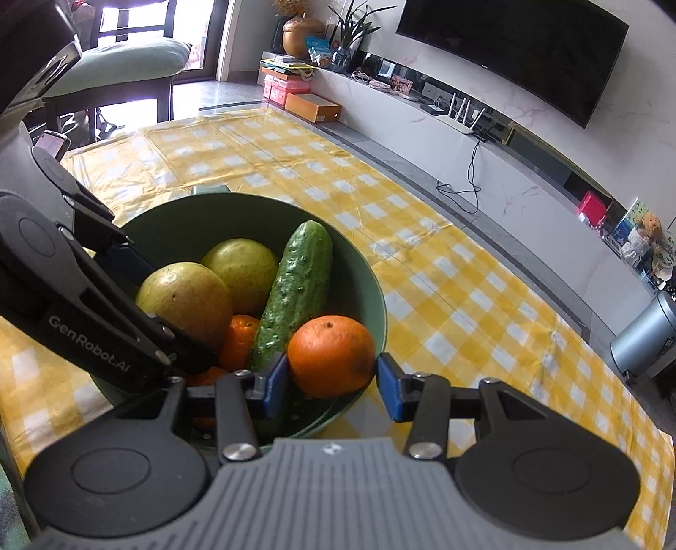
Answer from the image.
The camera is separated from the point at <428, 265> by 377 millimetres.
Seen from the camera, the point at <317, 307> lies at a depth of 204 millimetres.
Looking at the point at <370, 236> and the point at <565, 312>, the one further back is the point at <565, 312>.
